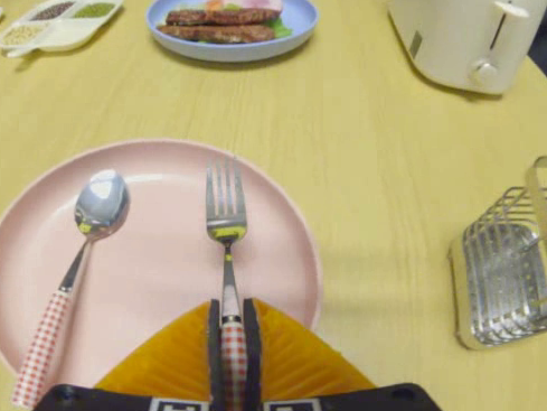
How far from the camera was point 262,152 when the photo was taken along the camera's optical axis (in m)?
0.282

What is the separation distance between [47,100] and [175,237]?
227 mm

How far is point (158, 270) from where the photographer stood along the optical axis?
211 mm

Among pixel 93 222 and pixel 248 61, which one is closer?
pixel 93 222

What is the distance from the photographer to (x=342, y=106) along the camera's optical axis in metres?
0.321

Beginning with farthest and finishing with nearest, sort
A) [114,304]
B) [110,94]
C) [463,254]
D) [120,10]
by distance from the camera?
[120,10] → [110,94] → [463,254] → [114,304]

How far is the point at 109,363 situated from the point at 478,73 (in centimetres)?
42.3

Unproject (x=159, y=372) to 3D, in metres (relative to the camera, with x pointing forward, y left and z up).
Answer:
(0.091, 0.031, -0.057)

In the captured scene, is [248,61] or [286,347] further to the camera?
[248,61]

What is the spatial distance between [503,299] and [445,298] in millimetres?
42

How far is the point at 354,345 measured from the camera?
0.199 m

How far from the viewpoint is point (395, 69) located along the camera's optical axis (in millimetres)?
364

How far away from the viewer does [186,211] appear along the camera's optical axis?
0.236m

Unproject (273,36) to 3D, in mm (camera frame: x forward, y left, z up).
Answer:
(325, -3, 192)

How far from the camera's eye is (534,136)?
1.029 ft

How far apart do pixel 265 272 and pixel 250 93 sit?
0.201 m

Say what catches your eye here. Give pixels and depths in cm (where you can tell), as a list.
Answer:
- fork [226, 214]
- pink plate [156, 264]: 21.3 cm

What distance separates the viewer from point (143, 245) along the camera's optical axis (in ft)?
0.718
